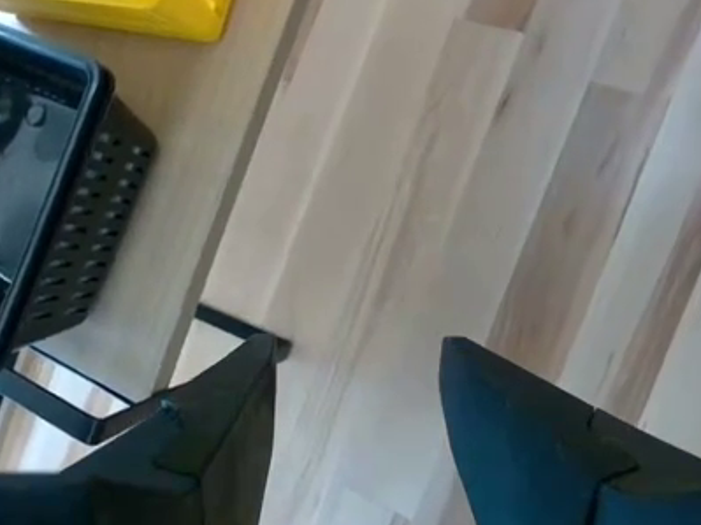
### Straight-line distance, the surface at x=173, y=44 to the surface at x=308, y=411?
about 233 millimetres

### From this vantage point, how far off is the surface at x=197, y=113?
about 234 millimetres

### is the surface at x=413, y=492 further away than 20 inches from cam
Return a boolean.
false

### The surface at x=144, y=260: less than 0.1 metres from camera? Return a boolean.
false

